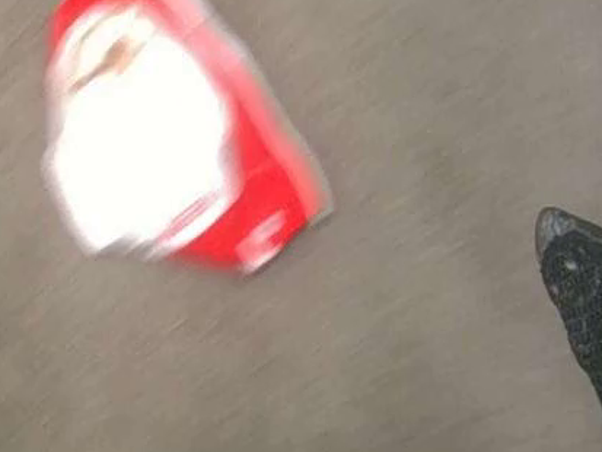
Query: Please report the distance between the lens and the spot at (477, 73).
[a] 461 mm [b] 4588 mm [c] 2132 mm [d] 991 mm
Result: a
Query: is the spot at (298, 40) closer than 830 mm to the camera
[a] Yes [b] No
Result: a
Query: Range to the spot at (311, 414)?
[a] 186 mm [b] 374 mm [c] 264 mm
Result: b
Query: The spot at (260, 327) is less than 900 mm from camera, true?
[a] Yes [b] No
Result: a
Query: What depth does the camera see the spot at (16, 223) at?
[a] 360 mm [b] 706 mm
Result: a
